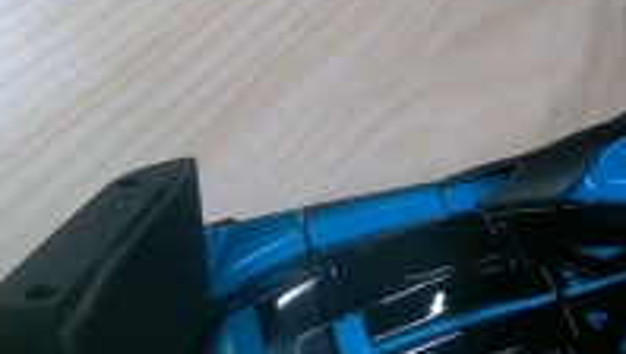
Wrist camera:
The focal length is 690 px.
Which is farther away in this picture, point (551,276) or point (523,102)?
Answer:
Point (523,102).
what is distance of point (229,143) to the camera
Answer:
About 15.4 centimetres.
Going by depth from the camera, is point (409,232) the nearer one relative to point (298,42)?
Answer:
Yes.
